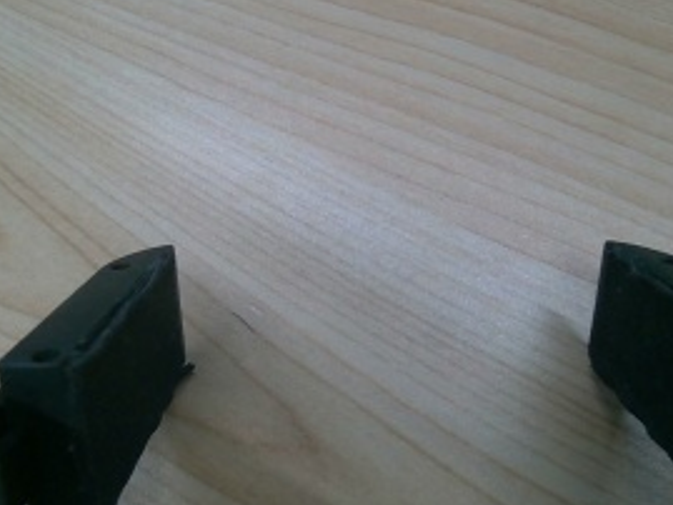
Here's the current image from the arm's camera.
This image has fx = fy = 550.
**Question:** The spot at (554, 38) is it farther from camera than the spot at (6, 243)? (yes/no)
**Answer:** yes

**Question:** What's the distance from my viewpoint to the spot at (599, 98)? No need to be exact.
**Answer:** about 137 mm

**Question:** How far is the spot at (121, 118) from where the picture was taken? No need to be exact.
**Answer:** about 134 mm

**Question:** I want to know how far the spot at (48, 176) is from the camera. No need to be exact.
**Answer:** about 126 mm

**Question:** I need to know: is the spot at (131, 153) nearer the camera than the spot at (178, 386) is? (yes/no)
**Answer:** no

**Question:** Length of the straight line joining the spot at (48, 176) and the spot at (131, 153)? No need to be exact.
**Answer:** about 19 mm

